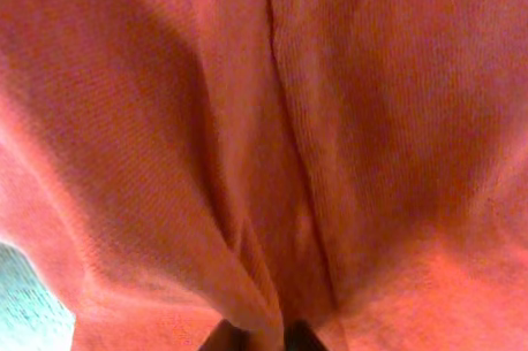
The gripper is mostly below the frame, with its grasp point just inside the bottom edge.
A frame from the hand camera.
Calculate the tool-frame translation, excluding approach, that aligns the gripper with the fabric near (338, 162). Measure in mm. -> 18 millimeters right, 42 millimeters up
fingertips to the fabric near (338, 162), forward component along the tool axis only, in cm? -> About 1.3 centimeters
